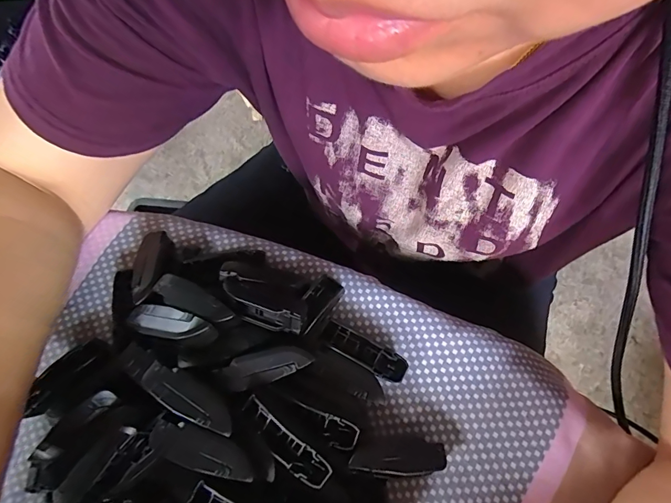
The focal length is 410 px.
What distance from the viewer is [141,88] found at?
234 millimetres

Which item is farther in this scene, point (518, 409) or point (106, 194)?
point (106, 194)

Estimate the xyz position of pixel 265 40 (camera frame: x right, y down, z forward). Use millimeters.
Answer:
(-38, -117, 228)

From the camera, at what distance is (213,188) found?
1.942ft

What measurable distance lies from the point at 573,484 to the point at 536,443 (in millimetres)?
27

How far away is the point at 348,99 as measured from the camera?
0.243 metres

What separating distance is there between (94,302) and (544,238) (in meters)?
0.296

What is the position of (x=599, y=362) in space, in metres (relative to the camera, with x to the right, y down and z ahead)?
(0.656, 0.274, 0.987)

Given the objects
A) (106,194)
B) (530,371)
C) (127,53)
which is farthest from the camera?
(106,194)

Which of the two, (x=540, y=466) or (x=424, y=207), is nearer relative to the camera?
(x=540, y=466)

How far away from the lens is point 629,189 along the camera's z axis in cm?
18.7

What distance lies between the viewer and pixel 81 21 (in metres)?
0.209

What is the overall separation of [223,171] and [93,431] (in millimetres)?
1095

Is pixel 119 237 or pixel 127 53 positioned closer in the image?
pixel 127 53

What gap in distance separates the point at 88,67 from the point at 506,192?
233mm

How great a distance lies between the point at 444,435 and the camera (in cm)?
23.8

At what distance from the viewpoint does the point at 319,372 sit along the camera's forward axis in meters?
0.244

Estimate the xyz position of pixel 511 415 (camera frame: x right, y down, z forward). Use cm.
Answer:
(10.3, 9.6, 23.7)

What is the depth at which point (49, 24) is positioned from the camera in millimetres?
212

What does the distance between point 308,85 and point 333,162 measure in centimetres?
5.7

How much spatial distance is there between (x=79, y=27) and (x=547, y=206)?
10.25 inches

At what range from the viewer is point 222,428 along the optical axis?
20.5 cm

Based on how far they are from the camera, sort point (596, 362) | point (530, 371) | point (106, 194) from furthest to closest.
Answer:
1. point (596, 362)
2. point (106, 194)
3. point (530, 371)
